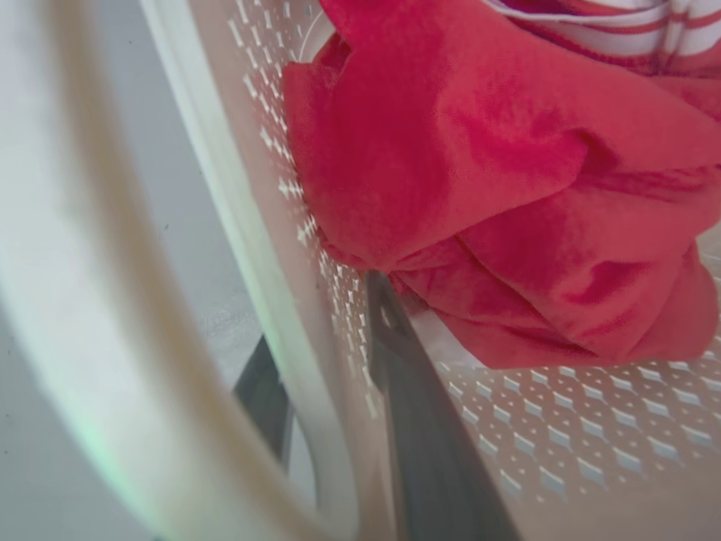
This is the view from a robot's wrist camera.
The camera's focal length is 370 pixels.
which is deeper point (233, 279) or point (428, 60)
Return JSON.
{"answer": "point (233, 279)"}
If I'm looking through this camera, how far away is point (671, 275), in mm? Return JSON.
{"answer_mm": 125}
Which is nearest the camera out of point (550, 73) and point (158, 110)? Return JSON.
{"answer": "point (550, 73)"}
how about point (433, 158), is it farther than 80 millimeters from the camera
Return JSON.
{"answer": true}
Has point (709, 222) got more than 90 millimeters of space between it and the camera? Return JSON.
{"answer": true}
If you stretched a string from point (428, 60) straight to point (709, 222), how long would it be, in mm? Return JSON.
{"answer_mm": 106}
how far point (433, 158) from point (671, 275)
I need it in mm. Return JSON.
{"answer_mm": 92}
